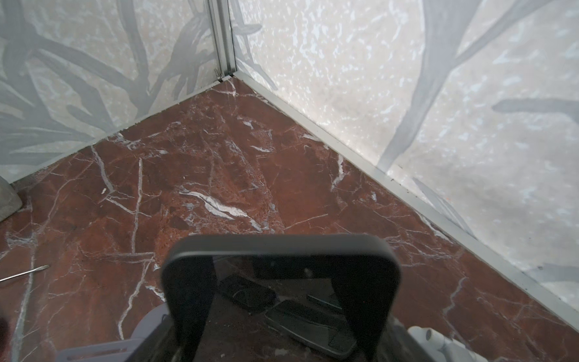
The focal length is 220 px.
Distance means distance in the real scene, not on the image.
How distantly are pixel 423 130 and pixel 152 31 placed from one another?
456mm

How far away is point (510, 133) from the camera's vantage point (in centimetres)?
22.9

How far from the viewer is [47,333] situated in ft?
0.640

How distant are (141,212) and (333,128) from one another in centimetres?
31.5

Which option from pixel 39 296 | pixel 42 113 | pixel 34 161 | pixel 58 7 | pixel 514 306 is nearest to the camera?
pixel 39 296

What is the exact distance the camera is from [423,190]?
0.324 meters

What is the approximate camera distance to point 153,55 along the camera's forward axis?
1.298 feet

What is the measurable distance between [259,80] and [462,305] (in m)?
0.465

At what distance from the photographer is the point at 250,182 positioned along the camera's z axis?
0.308 meters

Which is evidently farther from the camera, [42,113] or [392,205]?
[42,113]

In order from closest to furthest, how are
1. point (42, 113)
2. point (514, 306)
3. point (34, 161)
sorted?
point (514, 306), point (42, 113), point (34, 161)

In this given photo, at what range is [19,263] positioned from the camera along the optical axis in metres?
0.227

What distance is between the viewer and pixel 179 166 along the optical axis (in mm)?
316

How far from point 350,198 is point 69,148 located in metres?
0.497

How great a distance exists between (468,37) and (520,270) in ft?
0.854

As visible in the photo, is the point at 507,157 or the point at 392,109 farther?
the point at 392,109

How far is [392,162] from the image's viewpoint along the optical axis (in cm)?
33.9

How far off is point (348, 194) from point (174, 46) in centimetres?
41.3

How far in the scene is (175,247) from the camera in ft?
0.195

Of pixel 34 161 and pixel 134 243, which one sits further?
pixel 34 161

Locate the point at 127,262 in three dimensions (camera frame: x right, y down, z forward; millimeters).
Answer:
(-184, 86, 236)

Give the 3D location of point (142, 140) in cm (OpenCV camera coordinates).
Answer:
(-23.7, -6.1, 34.0)

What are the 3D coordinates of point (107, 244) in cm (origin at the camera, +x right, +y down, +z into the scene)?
(-21.6, 7.0, 24.6)
